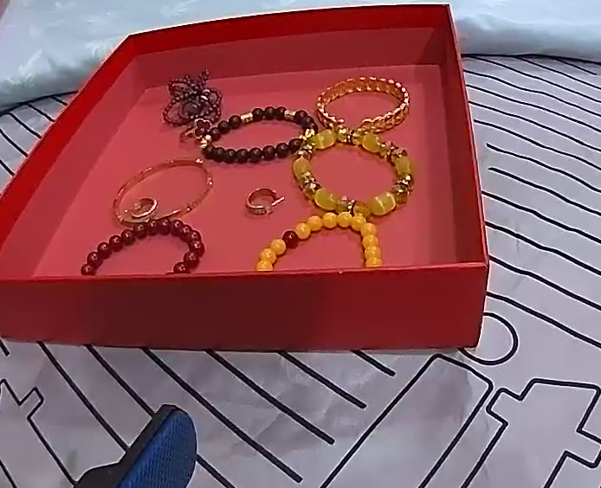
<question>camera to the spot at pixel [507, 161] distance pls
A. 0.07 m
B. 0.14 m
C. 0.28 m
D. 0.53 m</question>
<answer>C.</answer>
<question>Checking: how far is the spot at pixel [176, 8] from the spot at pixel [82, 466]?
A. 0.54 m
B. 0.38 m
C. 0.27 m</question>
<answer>B.</answer>
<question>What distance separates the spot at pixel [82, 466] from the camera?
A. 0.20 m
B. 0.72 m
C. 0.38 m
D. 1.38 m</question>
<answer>A.</answer>
